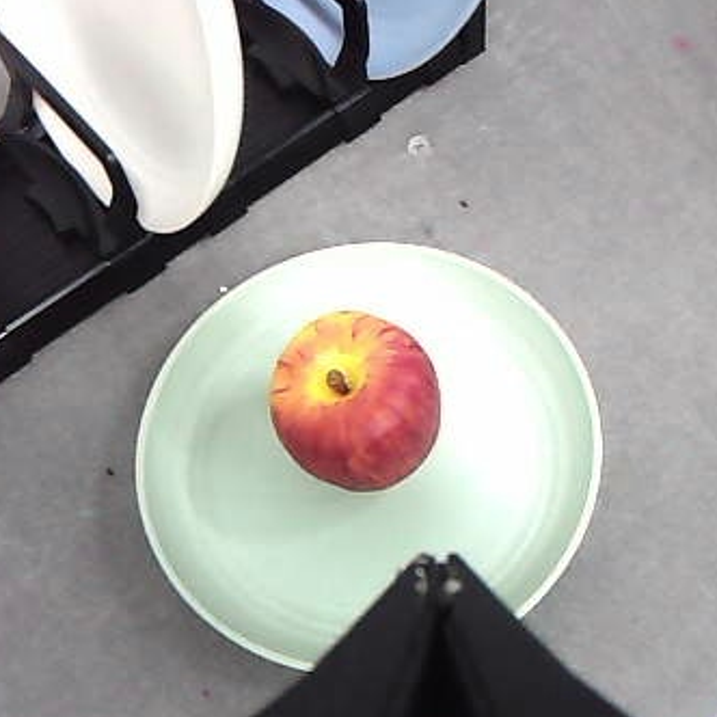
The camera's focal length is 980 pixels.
> Tell me the distance from the viewpoint to the apple.
approximately 38.7 cm
> The apple: how wide?
approximately 6.8 cm
> Looking at this photo, what's the depth of the green plate?
approximately 42.2 cm
